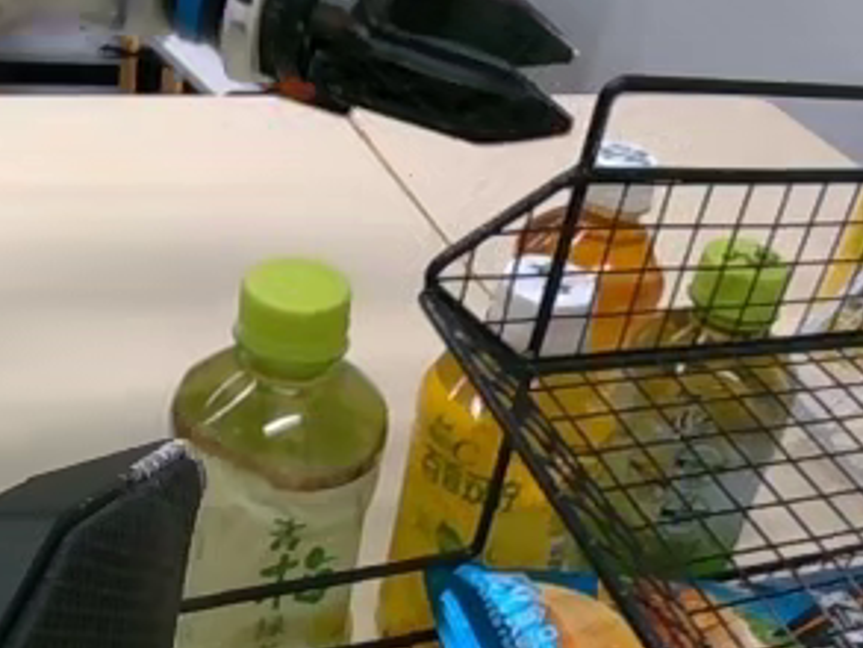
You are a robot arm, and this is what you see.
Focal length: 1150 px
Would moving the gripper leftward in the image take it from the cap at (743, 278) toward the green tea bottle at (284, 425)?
Yes
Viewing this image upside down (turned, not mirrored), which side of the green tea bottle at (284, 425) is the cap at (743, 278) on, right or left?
Left
